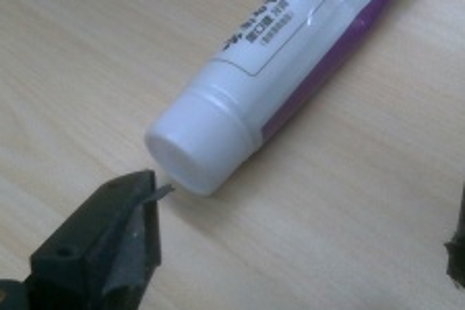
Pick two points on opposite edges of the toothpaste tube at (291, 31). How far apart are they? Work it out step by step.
Actual span ≈ 3.3 cm
Edge pixels: (262, 4), (333, 71)
Span in pixels = sqrt((333 - 262)^2 + (71 - 4)^2) = 98 px
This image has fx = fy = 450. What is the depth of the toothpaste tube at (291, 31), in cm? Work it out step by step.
Distance from the camera = focal length * actual span / span in pixels = 450 * 3.3 / 98 = 15.2 cm
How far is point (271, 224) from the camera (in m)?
0.142
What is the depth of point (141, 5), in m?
0.193
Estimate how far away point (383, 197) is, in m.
0.146
